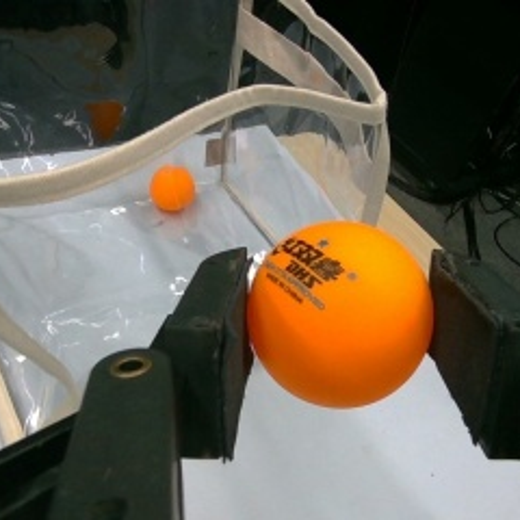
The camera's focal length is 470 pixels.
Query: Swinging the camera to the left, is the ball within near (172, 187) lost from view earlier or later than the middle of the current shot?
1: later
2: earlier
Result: 1
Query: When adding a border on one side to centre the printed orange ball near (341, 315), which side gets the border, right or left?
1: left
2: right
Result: 2
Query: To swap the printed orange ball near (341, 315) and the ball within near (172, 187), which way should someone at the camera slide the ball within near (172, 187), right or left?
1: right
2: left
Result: 1
